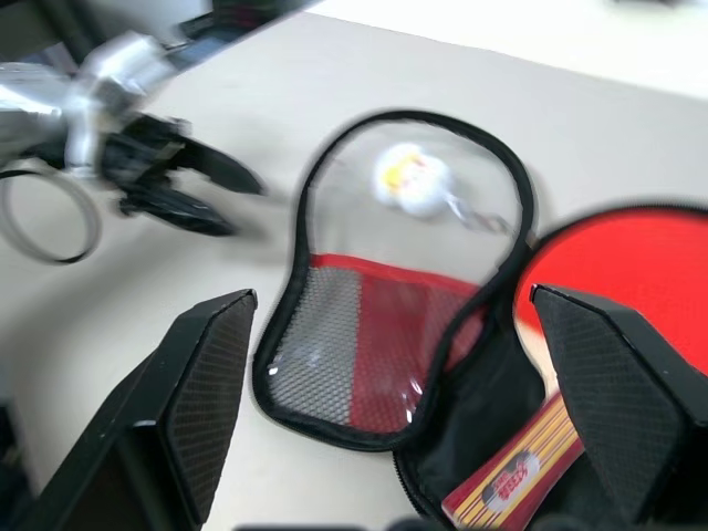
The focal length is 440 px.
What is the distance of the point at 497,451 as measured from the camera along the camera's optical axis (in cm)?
22.4

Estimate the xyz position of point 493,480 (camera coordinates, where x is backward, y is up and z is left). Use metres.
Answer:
(-0.211, -0.104, -0.070)

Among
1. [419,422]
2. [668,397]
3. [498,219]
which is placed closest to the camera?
[668,397]

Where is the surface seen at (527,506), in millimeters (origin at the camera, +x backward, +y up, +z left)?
(-202, -112, -83)

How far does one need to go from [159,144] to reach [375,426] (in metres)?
0.249

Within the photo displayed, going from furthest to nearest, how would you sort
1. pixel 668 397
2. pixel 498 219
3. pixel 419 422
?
pixel 498 219
pixel 419 422
pixel 668 397

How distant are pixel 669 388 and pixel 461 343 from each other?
0.679 feet

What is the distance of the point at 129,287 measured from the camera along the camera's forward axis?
35.7 centimetres

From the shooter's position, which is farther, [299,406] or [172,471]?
[299,406]

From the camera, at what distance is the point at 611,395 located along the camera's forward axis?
0.246 feet

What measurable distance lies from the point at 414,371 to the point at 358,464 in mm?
60

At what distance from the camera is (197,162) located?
0.350 metres

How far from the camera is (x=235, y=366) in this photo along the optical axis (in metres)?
0.089

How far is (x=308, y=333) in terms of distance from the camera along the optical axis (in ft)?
0.959

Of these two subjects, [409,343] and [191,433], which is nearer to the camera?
[191,433]

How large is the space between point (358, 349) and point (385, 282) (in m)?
0.053

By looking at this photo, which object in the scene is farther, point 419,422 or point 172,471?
point 419,422

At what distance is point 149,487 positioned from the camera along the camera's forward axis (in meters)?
0.062

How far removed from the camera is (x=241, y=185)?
348 mm

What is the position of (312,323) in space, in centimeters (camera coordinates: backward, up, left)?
(-29.6, -3.9, 2.5)

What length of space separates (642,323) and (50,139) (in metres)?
0.362

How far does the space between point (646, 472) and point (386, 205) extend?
307 millimetres

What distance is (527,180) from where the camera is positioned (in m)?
0.339
